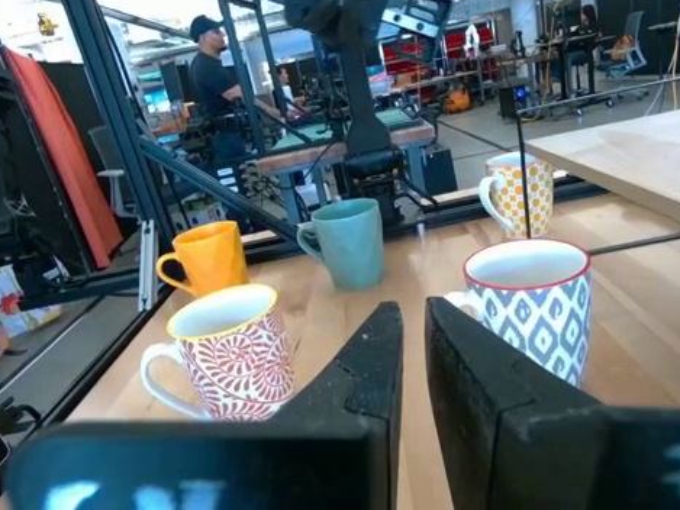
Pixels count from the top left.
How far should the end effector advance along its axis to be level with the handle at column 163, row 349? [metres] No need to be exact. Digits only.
0.20
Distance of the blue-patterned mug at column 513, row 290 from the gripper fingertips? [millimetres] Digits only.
197
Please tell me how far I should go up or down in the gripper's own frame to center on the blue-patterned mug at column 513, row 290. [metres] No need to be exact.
down 0.07
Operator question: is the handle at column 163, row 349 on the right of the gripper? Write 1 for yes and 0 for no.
0
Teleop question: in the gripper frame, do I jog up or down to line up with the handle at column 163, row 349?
down
